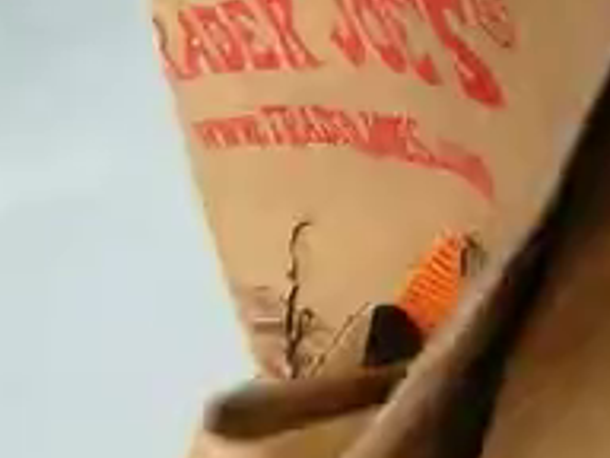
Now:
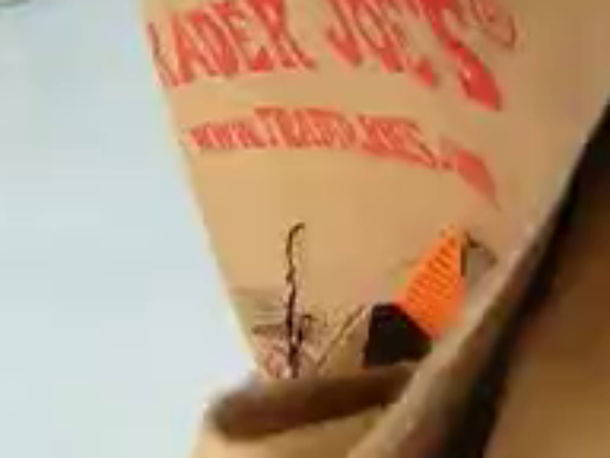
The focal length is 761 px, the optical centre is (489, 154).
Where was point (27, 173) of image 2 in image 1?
[25, 141]
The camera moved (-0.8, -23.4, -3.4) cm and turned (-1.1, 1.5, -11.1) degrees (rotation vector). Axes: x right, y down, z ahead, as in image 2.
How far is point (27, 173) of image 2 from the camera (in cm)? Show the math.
In image 1: (25, 141)
Lens distortion: small
Corrected for the turn = (25, 141) rotated by (1.1, -1.5, 11.1) degrees = (9, 33)
Parallax in y = 33 − 173 = -140 px
Pixels from centre = 33 − 154 = -121 px
Depth = (focal length × move down − pixels from centre × move ahead) ÷ parallax = (761 × (-23.4) − (-121) × (-3.4)) ÷ (-140) = (-17807.4 − 411.4) ÷ (-140) = -18218.8 ÷ (-140) = 130.1 cm
